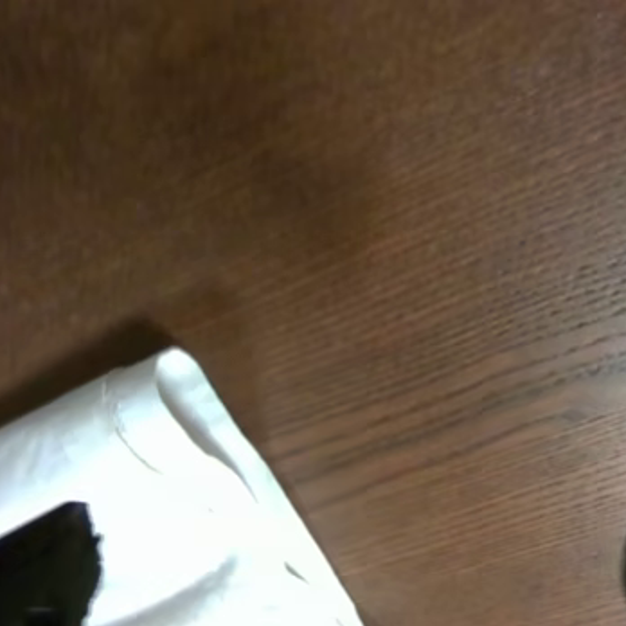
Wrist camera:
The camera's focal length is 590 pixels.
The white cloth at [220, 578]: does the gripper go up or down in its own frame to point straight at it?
Down.
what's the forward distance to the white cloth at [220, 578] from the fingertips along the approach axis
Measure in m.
0.069 m.
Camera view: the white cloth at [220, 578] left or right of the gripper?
Left.
